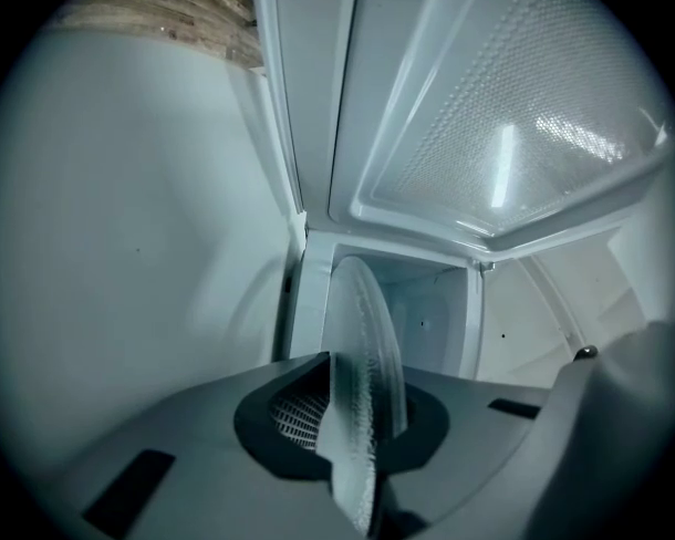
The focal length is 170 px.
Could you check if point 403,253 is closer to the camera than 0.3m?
yes
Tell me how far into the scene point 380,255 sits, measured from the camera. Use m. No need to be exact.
0.18m
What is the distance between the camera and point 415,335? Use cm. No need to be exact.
30cm
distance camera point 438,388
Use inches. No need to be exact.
2in
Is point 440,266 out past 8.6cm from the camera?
yes
